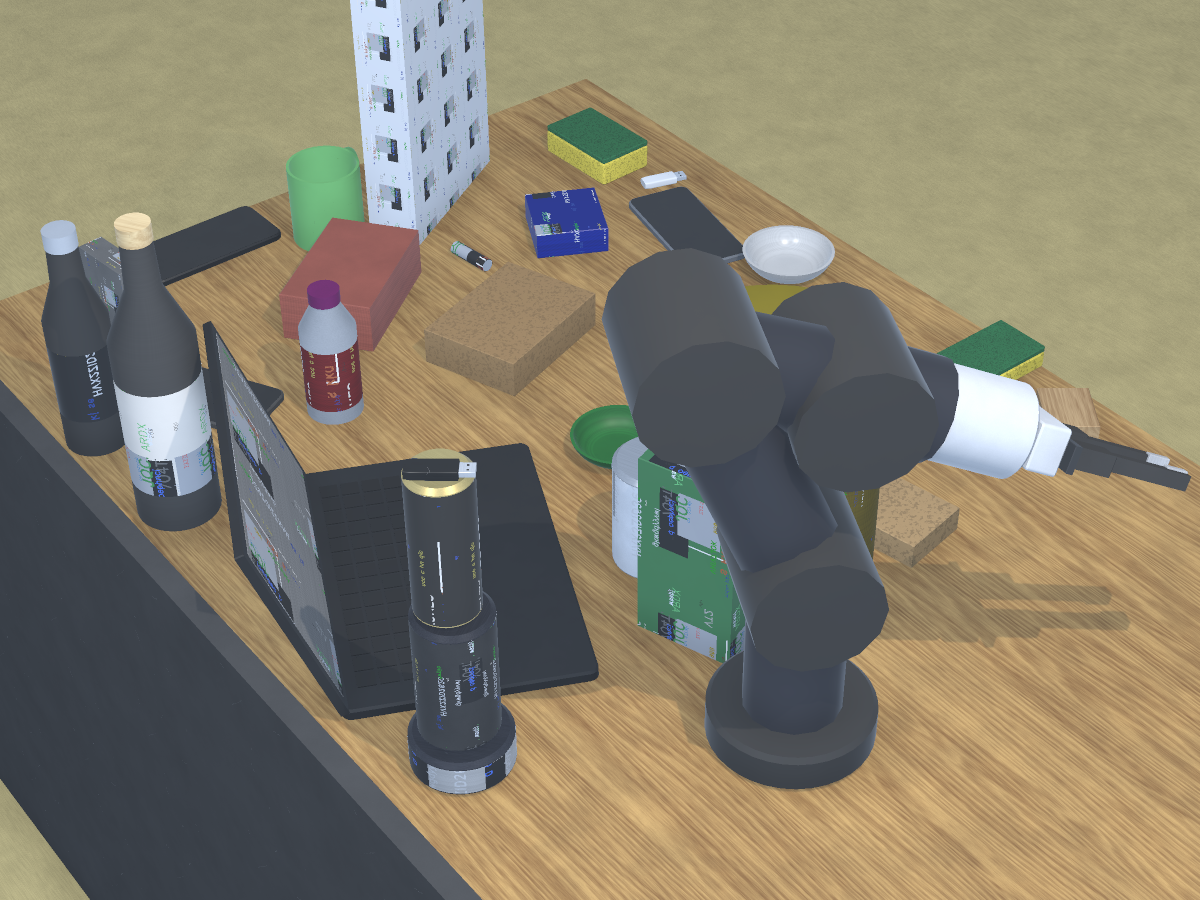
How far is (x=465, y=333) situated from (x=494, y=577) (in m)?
0.327

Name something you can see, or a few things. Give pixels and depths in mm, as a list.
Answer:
- box [566,223]: 2259 mm
- sponge [597,145]: 2376 mm

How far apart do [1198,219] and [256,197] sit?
1.522 metres

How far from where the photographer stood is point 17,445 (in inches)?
73.69

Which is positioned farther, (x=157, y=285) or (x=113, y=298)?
(x=113, y=298)

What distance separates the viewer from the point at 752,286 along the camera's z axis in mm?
2182

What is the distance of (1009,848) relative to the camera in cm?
162.3

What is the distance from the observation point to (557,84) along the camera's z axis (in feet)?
12.467

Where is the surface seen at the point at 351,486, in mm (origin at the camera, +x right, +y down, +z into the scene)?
(-225, 33, 1946)

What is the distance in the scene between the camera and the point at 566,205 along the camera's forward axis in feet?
7.502

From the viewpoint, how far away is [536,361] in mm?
2084

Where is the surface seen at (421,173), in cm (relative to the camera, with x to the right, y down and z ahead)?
(-18.6, -28.9, 224.2)

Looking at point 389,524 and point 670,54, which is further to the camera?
point 670,54

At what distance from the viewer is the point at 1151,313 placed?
127.33 inches

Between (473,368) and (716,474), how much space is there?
0.627 m

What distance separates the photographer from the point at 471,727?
1.639 meters

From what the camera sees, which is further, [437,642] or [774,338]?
[437,642]

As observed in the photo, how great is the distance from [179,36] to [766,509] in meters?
2.713
